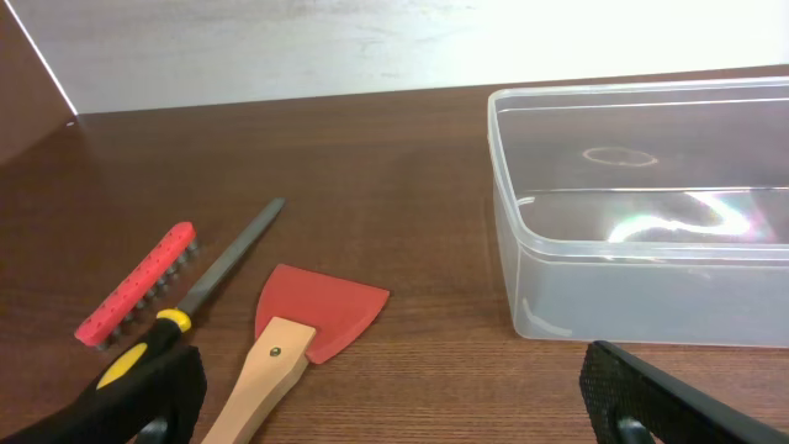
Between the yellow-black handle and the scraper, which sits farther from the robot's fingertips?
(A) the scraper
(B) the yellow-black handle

(B) the yellow-black handle

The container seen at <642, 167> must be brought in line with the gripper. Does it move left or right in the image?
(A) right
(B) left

(B) left

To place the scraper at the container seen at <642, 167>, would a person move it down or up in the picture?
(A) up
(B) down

(A) up

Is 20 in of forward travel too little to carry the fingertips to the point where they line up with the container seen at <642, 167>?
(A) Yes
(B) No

(B) No

